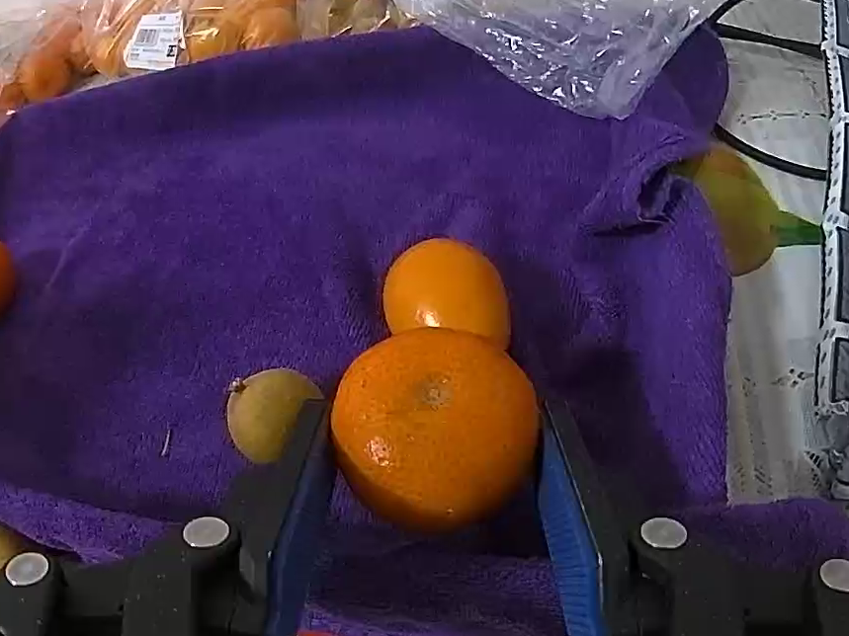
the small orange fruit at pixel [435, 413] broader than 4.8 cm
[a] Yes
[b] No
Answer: b
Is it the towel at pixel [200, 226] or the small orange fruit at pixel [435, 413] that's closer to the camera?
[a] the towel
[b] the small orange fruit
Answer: b
